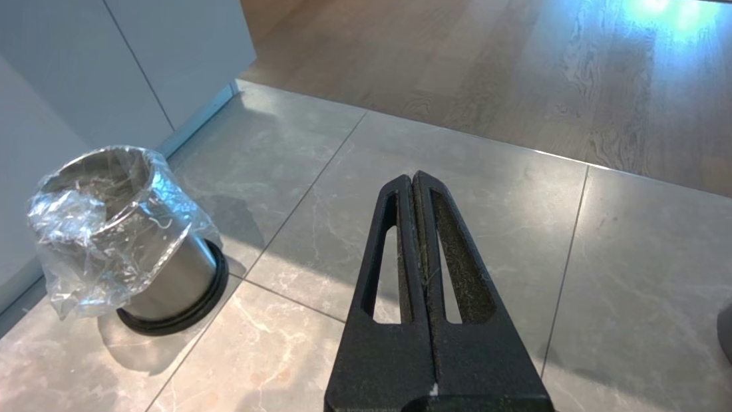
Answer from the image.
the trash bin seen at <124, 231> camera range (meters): 0.634
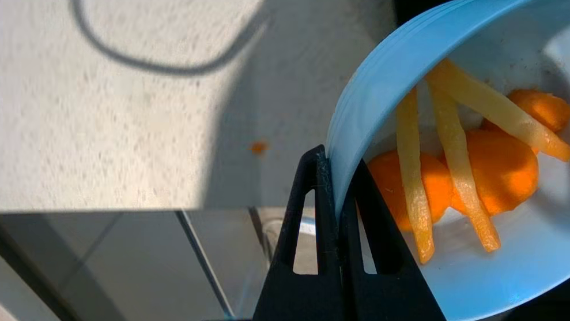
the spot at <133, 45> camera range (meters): 0.240
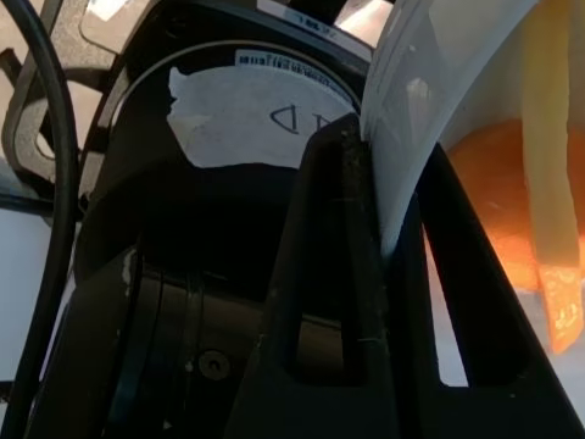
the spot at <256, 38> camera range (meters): 0.235
